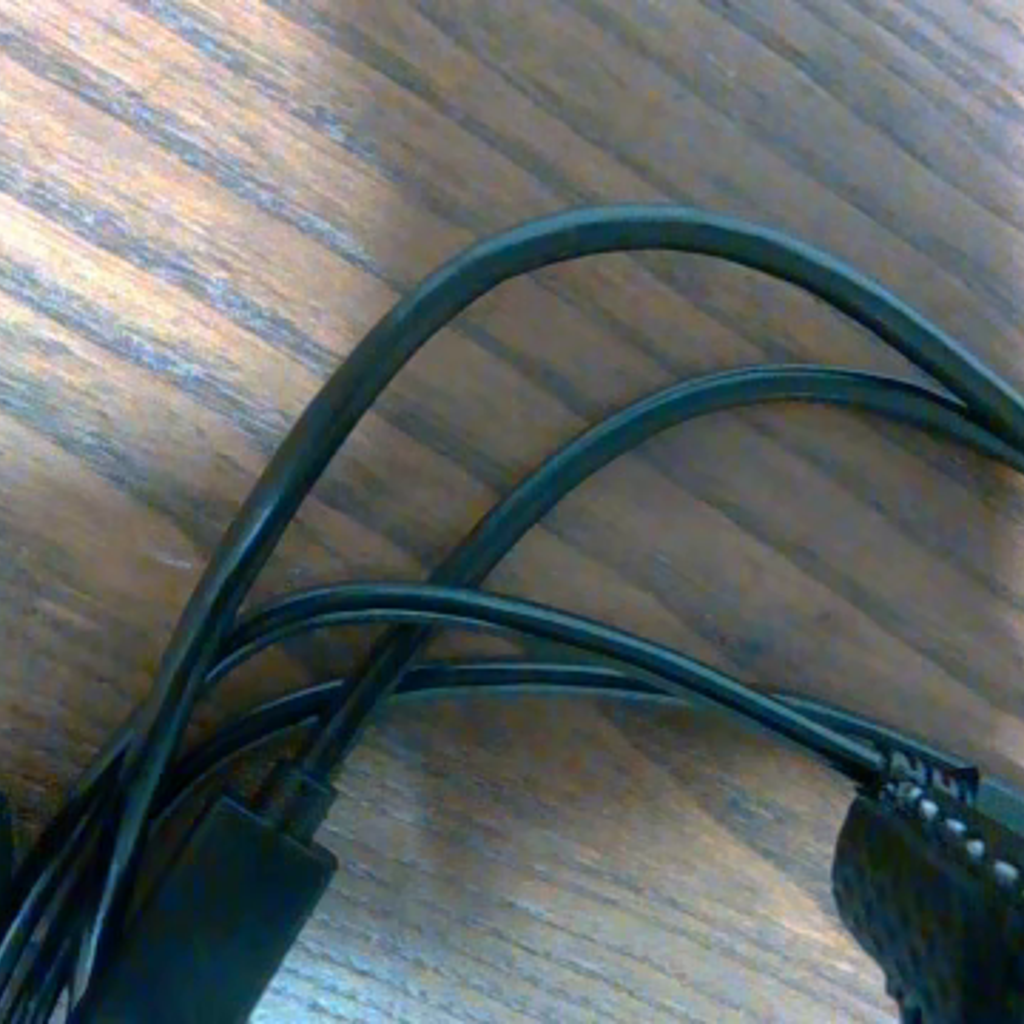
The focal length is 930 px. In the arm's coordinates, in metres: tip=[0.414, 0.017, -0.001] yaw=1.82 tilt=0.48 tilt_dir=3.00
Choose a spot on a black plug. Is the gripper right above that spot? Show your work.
Black plug: at (234, 883)
Spot straight below the gripper: (402, 805)
Error right in the picture ≈ -0.019 m
Error up in the picture ≈ -0.005 m
Picture right, in the arm's axes = (cos(yaw), sin(yaw)) = (cos(1.82), sin(1.82)) = (-0.247, 0.969)
Picture up, in the arm's axes = (-sin(yaw), cos(yaw)) = (-0.969, -0.247)
Move = error right × picture right + error up × picture up = -0.019 × (-0.247, 0.969) + (-0.005) × (-0.969, -0.247) = (0.010, -0.017) m
Target = tip + move = (0.414, 0.017) + (0.010, -0.017) = (0.424, 0.000) m
Distance to move = √(0.010² + (-0.017)²) = 0.01972 m
Lined up (within 0.02 m)? 0.01972 < 0.02, so yes
